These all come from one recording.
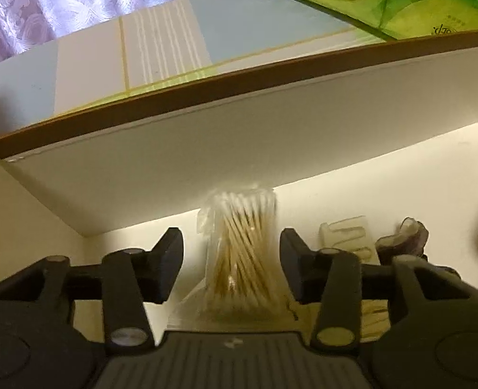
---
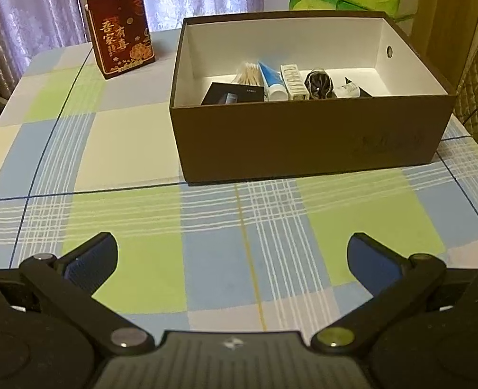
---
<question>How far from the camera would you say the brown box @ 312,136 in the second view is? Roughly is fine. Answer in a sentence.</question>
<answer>Measured from the camera, the brown box @ 312,136 in the second view is 39 cm away.</answer>
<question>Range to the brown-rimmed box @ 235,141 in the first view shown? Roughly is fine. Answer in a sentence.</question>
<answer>The estimated depth of the brown-rimmed box @ 235,141 in the first view shown from the camera is 17 cm.</answer>
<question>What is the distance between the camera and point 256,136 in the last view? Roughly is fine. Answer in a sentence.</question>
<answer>The picture puts point 256,136 in the last view at a depth of 38 cm.</answer>
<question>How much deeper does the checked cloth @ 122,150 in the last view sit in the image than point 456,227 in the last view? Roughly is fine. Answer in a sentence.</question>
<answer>Taking point 456,227 in the last view as the reference, the checked cloth @ 122,150 in the last view is farther away by 11 cm.</answer>
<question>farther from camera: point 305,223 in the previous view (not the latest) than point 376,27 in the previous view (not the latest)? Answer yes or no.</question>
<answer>No.</answer>
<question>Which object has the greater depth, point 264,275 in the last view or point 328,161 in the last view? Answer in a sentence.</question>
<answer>Measured from the camera, the farther of point 264,275 in the last view and point 328,161 in the last view is point 328,161 in the last view.</answer>
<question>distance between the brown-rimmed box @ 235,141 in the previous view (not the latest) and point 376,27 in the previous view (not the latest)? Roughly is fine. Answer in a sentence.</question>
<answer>A string stretched from the brown-rimmed box @ 235,141 in the previous view (not the latest) to point 376,27 in the previous view (not the latest) would measure 22 cm.</answer>
